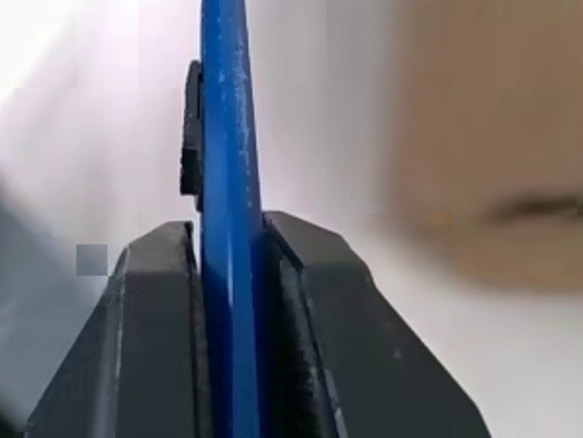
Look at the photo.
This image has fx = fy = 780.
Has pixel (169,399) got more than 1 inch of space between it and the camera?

yes

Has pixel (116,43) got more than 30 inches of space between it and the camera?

no

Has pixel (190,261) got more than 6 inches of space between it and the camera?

no

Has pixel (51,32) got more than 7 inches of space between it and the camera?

yes

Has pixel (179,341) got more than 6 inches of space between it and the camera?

no

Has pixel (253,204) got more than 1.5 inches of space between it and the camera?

yes

